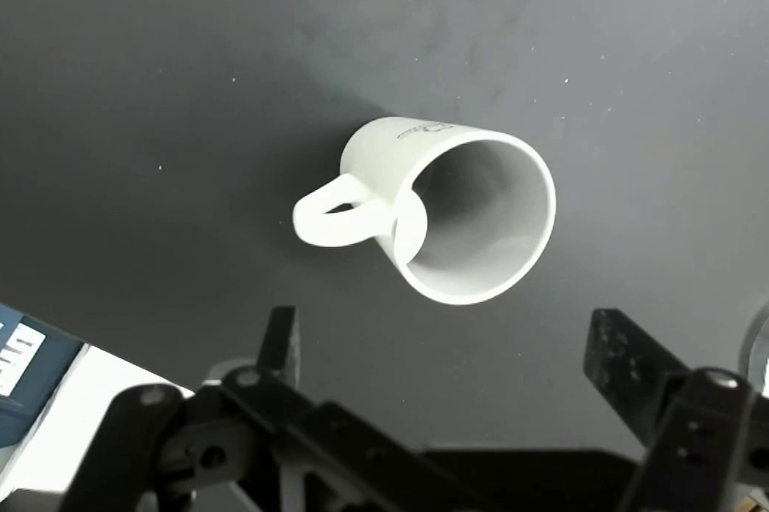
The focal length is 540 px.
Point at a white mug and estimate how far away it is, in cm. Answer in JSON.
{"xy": [444, 185], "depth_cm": 35.8}
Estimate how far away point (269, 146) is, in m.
0.341
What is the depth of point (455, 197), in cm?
34.6
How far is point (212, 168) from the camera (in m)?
0.337
